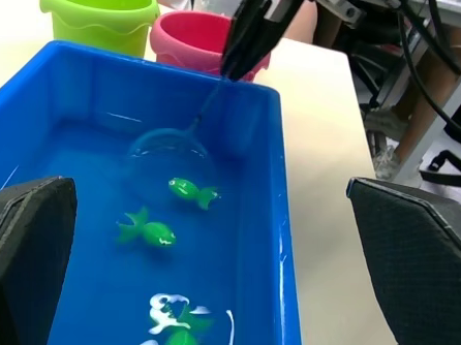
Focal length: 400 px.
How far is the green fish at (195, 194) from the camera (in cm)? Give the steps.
True span ≈ 3.3 cm
Edges: (170, 188), (213, 199)
Span in the image = sqrt((213 - 170)^2 + (199 - 188)^2) = 44 px
Distance = focal length * true span / span in the image = 400 * 3.3 / 44 = 30.0 cm
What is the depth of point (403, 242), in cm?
7.6
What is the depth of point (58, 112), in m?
0.336
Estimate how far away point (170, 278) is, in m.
0.244
